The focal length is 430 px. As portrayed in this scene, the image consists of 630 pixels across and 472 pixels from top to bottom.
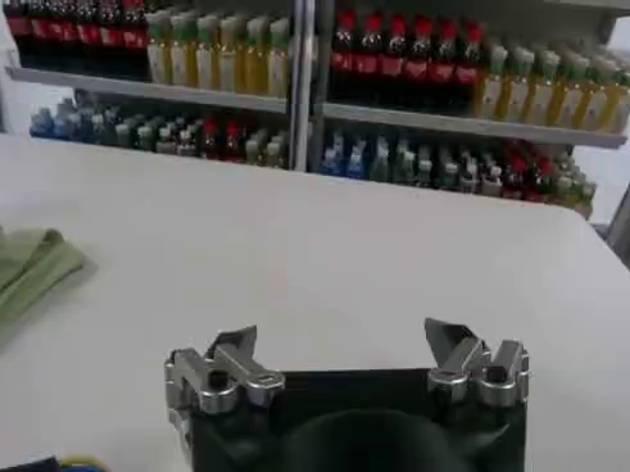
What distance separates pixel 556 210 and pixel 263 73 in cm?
95.1

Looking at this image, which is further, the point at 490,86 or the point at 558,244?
the point at 490,86

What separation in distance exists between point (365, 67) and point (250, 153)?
1.429 ft

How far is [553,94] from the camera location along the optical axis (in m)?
1.180

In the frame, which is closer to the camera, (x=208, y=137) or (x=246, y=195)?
(x=246, y=195)

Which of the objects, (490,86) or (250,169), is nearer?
(250,169)

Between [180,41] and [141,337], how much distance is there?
1.158 m

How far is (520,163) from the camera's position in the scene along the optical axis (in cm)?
128.4

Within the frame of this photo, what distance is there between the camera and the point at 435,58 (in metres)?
1.186

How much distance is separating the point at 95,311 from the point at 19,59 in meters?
1.380

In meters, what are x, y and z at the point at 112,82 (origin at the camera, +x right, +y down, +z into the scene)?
(-0.604, -0.456, 1.296)

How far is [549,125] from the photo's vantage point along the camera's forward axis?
121.4cm

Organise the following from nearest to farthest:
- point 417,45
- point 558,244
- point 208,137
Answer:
1. point 558,244
2. point 417,45
3. point 208,137

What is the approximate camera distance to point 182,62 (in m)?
1.274

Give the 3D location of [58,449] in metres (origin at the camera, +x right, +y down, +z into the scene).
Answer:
(-0.149, 0.124, 0.248)

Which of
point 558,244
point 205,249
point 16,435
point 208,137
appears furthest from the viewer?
point 208,137

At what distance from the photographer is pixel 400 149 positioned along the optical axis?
1.362m

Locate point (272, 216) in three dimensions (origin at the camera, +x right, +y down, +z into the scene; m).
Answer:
(-0.050, -0.023, 0.511)

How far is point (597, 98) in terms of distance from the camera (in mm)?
1156

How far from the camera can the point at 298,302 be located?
37.8 centimetres

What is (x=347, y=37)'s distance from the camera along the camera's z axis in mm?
1187

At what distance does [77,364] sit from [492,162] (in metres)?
1.312

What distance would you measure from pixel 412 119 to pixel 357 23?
30.8 centimetres
